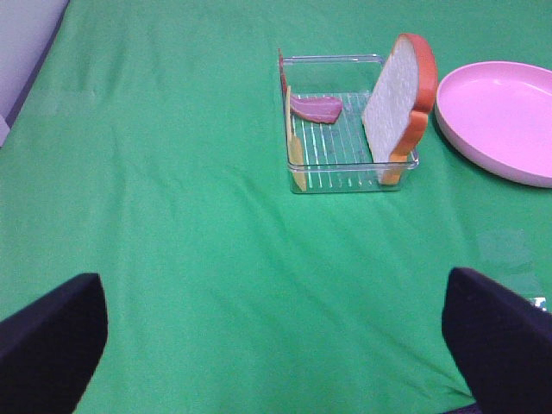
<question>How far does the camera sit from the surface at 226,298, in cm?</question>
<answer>About 38.4 cm from the camera.</answer>
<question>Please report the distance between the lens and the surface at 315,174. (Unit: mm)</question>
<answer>The camera is 458 mm from the surface at 315,174.</answer>
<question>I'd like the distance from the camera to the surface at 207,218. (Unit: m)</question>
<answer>Depth: 0.440 m.</answer>
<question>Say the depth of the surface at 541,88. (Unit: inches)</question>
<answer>Approximately 22.2 in.</answer>
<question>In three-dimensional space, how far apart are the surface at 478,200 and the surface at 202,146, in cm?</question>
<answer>31.5 cm</answer>
